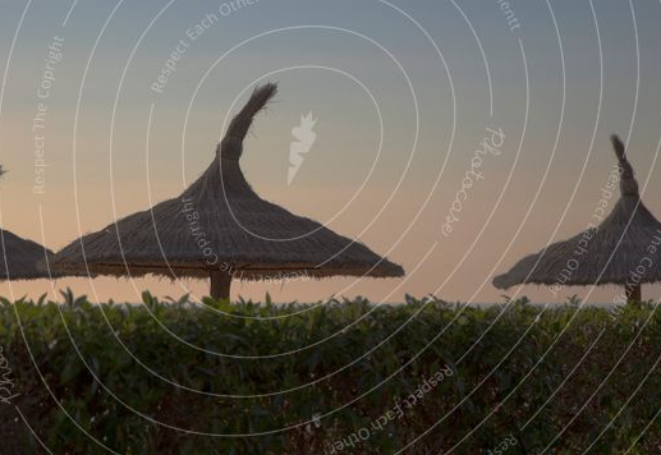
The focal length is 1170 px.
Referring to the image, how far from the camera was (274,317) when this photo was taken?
7085mm

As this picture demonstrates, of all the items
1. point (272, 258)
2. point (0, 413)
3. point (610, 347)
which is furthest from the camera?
point (272, 258)

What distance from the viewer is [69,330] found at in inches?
260

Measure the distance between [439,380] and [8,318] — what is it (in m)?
2.68

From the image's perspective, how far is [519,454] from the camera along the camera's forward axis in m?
7.91

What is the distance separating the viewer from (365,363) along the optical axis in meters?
7.15

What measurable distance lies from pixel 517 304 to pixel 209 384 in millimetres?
2470

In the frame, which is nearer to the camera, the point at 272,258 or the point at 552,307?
the point at 552,307

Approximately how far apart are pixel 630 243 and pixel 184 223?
789cm

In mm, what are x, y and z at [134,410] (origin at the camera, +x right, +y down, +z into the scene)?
(-1113, 1043, 6658)

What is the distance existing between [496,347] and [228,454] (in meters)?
1.90

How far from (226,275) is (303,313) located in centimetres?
698

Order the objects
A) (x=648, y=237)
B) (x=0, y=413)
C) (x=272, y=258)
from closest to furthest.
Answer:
(x=0, y=413)
(x=272, y=258)
(x=648, y=237)

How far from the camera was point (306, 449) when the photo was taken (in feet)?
23.6

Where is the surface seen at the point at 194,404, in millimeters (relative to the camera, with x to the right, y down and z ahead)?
(-788, 1028, 6810)

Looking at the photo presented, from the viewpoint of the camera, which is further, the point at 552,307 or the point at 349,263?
the point at 349,263

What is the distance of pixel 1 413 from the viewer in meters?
6.52

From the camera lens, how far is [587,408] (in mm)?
8313

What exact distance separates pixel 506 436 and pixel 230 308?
2.13 metres

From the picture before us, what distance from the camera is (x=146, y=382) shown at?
6.65m

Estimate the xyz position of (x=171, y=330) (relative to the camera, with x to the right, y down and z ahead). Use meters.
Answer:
(-0.92, 0.59, 6.74)

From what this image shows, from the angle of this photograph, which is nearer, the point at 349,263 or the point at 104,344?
the point at 104,344

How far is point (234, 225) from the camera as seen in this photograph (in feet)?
44.5
